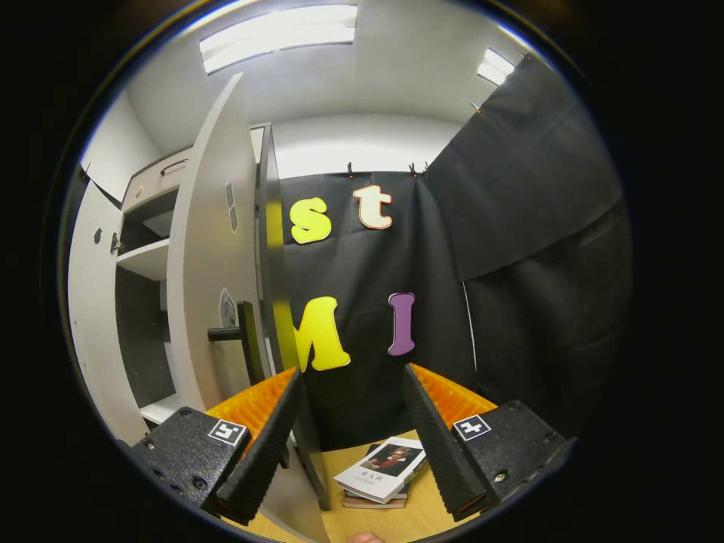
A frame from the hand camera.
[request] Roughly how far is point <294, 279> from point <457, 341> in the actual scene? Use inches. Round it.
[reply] Straight line: 32 inches.
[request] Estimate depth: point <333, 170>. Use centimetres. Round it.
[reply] It's 125 centimetres away.
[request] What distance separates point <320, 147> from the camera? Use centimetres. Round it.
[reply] The depth is 133 centimetres.
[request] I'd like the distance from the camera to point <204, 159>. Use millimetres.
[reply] Roughly 138 millimetres.
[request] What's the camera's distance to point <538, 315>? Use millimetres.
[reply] Approximately 730 millimetres.
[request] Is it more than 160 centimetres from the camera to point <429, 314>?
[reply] no
